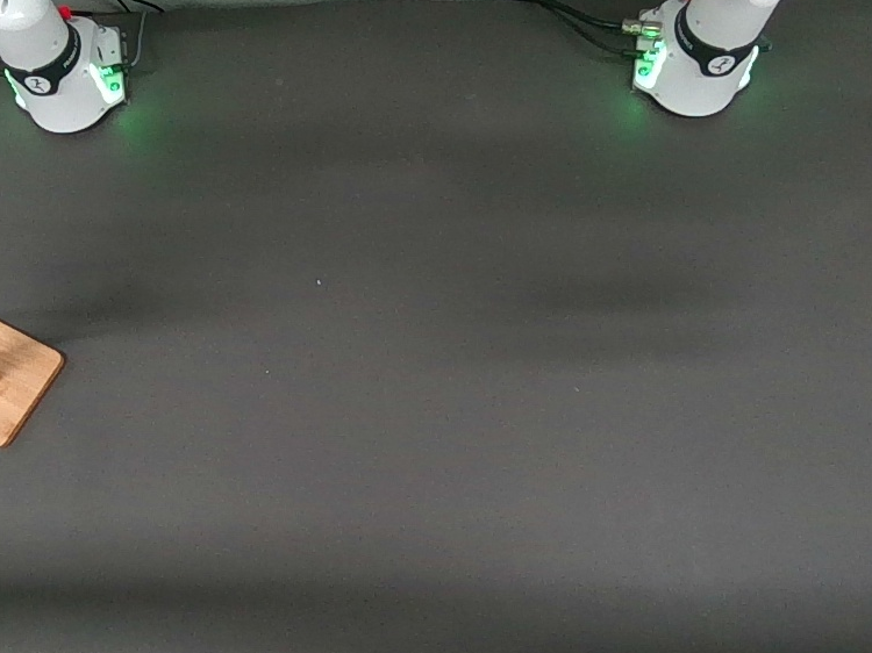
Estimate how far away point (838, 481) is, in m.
1.012
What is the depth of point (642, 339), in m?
1.096
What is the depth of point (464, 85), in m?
1.255
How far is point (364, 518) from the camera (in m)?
1.027
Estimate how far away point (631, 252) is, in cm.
114.5
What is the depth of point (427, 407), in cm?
107.7
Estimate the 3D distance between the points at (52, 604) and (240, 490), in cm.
28.1
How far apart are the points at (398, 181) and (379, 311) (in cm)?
22.2
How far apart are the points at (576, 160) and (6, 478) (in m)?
0.977
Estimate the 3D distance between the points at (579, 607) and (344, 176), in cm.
71.9
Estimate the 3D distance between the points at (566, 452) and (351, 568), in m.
0.333
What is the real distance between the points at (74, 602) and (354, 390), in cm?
46.7
